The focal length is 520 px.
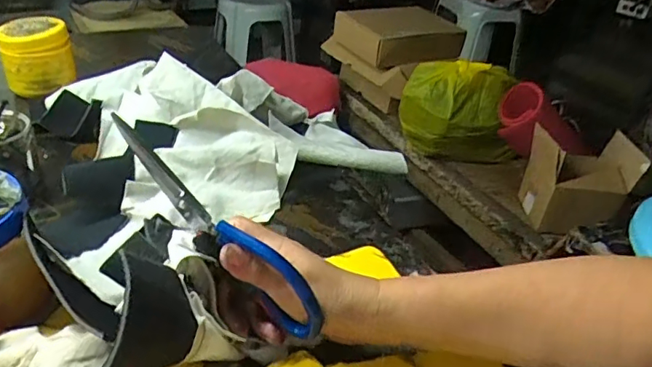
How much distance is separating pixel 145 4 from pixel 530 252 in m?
1.530

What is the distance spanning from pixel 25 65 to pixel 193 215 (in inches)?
21.01

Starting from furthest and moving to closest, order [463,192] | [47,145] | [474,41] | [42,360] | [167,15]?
[474,41], [167,15], [463,192], [47,145], [42,360]

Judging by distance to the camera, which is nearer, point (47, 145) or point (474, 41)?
point (47, 145)

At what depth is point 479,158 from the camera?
45.99 inches

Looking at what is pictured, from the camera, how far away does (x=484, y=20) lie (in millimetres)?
2005

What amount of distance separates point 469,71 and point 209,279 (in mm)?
886

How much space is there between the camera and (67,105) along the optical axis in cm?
66.4

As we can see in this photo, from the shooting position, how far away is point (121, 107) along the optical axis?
2.116ft

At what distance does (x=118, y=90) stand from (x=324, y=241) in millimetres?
342

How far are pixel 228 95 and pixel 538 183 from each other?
681mm

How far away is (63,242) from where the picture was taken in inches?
18.66

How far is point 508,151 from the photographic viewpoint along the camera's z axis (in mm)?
1159

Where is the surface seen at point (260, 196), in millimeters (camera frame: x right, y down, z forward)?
(-70, 15, 556)

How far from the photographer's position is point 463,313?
1.129 ft

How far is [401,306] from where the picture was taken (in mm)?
347

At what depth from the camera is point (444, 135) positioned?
1.102 metres

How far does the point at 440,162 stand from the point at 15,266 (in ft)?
3.179

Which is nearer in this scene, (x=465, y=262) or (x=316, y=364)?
(x=316, y=364)

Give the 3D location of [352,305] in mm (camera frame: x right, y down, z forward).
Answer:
(17, 80, 343)

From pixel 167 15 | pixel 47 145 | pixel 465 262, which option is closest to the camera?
pixel 47 145

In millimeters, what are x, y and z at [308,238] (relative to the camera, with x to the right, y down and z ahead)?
(-18, 56, 524)
